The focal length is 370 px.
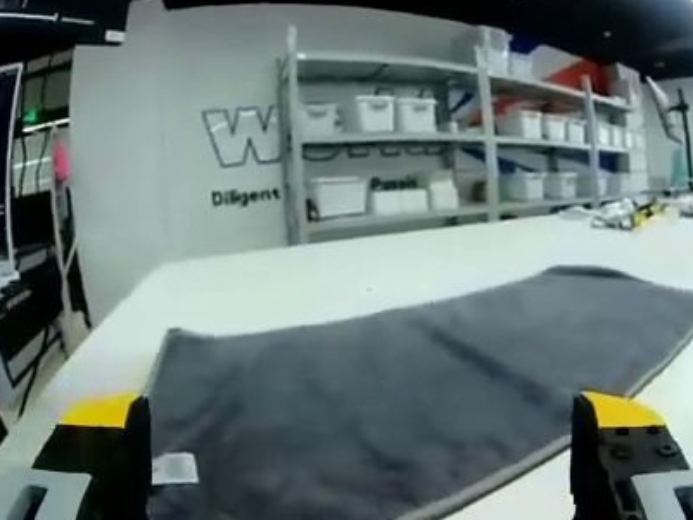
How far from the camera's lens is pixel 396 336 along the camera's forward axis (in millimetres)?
426

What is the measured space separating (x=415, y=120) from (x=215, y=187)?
5.128ft

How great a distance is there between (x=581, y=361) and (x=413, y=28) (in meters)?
3.493

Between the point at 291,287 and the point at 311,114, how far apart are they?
6.351ft

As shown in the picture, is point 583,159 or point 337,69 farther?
point 583,159

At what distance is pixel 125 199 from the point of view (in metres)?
2.306

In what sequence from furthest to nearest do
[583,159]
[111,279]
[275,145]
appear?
[583,159] → [275,145] → [111,279]

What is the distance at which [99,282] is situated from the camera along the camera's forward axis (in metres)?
2.291

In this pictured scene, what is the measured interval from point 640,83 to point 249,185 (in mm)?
5167

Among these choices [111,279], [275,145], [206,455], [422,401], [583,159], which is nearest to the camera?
[206,455]

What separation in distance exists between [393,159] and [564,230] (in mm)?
2162

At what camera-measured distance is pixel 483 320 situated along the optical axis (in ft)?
1.449

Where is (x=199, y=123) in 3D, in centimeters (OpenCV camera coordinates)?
(-113.4, -102.9, 251.8)

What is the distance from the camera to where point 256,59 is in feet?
8.459

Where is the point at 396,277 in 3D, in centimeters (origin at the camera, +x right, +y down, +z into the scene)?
(9.6, 3.4, 70.6)

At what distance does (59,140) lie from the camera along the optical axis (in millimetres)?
1902

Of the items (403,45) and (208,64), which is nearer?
(208,64)

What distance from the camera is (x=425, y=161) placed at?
3.146 meters

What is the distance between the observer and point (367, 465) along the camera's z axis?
0.220m

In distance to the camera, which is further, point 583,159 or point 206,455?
point 583,159

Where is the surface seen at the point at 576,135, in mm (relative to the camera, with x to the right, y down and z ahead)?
(2244, -1193, 2931)

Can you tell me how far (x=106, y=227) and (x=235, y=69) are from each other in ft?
5.136

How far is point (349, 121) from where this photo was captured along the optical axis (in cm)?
240.5
